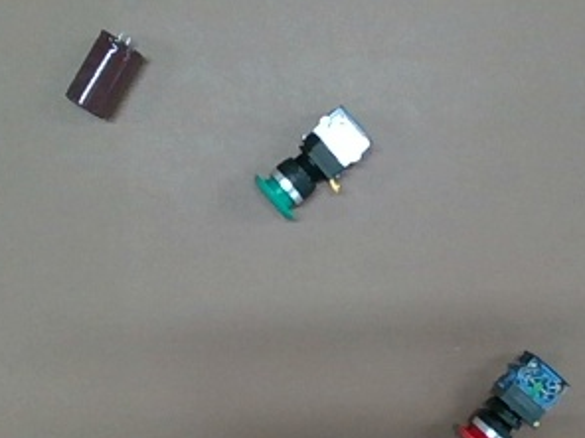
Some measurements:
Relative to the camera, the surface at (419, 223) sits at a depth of 545 mm.
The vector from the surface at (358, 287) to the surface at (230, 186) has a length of 116 mm.
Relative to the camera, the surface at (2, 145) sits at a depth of 553 mm.
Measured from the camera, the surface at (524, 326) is 545 mm away.
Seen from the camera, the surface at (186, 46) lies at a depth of 547 mm.
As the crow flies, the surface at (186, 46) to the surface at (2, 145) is 146 mm.
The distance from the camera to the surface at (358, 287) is 548 mm.
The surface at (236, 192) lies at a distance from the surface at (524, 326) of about 229 mm.
